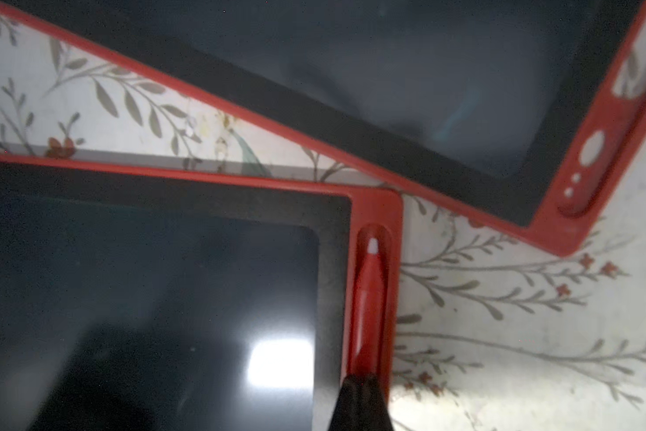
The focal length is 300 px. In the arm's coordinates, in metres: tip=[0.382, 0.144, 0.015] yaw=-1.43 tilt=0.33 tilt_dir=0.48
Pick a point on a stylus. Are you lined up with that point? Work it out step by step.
Stylus: pixel (368, 302)
Spot straight below the gripper: (367, 384)
Error right in the image ≈ 0.000 m
Error up in the image ≈ 0.029 m
Image right, in the arm's axes = (cos(yaw), sin(yaw)) = (cos(-1.43), sin(-1.43)) = (0.140, -0.990)
Image up, in the arm's axes = (-sin(yaw), cos(yaw)) = (0.990, 0.140)
Move = error right × image right + error up × image up = 0.000 × (0.140, -0.990) + 0.029 × (0.990, 0.140) = (0.029, 0.004) m
Goal = tip + move = (0.382, 0.144) + (0.029, 0.004) = (0.411, 0.148) m
Distance to move = √(0.029² + 0.004²) = 0.029 m
Lined up (within 0.02 m)? 0.029 ≥ 0.02, so no
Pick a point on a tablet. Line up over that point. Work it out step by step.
Tablet: pixel (137, 285)
Spot straight below the gripper: (367, 384)
Error right in the image ≈ -0.078 m
Error up in the image ≈ 0.030 m
Image right, in the arm's axes = (cos(yaw), sin(yaw)) = (cos(-1.43), sin(-1.43)) = (0.140, -0.990)
Image up, in the arm's axes = (-sin(yaw), cos(yaw)) = (0.990, 0.140)
Move = error right × image right + error up × image up = -0.078 × (0.140, -0.990) + 0.030 × (0.990, 0.140) = (0.019, 0.081) m
Goal = tip + move = (0.382, 0.144) + (0.019, 0.081) = (0.401, 0.225) m
Distance to move = √(0.019² + 0.081²) = 0.083 m
Lined up before the move (within 0.02 m)? 0.083 ≥ 0.02, so no
